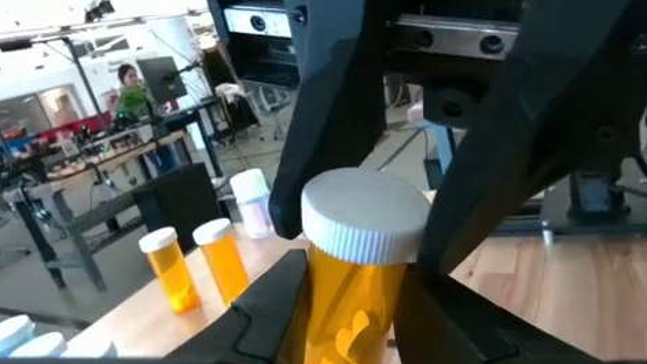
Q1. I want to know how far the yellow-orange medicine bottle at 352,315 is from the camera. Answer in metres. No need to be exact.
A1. 0.09 metres or so.

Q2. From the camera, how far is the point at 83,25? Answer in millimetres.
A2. 4339 millimetres.

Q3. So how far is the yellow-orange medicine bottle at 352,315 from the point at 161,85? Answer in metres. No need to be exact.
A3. approx 4.24 metres

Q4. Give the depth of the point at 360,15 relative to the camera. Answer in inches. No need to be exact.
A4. Roughly 4 inches.

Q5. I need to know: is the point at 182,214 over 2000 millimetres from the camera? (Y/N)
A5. Y

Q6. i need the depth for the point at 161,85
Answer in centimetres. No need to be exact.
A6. Depth: 397 centimetres.

